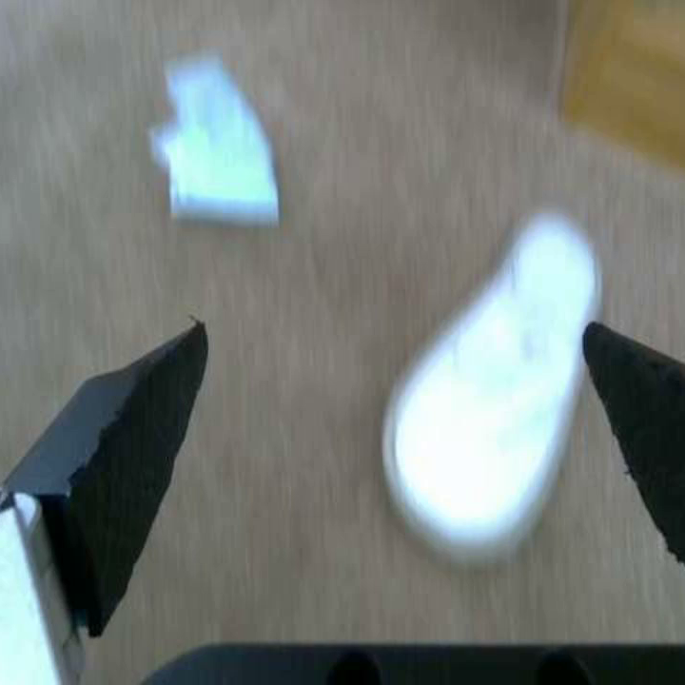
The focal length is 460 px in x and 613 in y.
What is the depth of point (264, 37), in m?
0.529
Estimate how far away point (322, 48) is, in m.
0.540
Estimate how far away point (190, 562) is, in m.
0.301
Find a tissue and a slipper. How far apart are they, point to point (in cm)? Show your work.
Tissue: pixel (223, 167), depth ≈ 42.9 cm
Slipper: pixel (493, 438), depth ≈ 35.6 cm
Offset across the image ≈ 29.1 cm
Depth offset = 42.9 - 35.6 = 7.3 cm
Total distance = sqrt(offset across the image^2 + depth offset^2) = sqrt(29.1^2 + 7.3^2) = 30.0 cm
